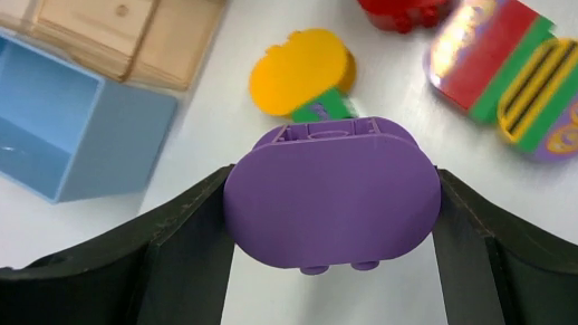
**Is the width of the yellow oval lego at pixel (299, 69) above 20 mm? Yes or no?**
Yes

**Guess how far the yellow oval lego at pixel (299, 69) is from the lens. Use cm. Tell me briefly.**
In camera coordinates, the yellow oval lego at pixel (299, 69) has a depth of 25.3 cm.

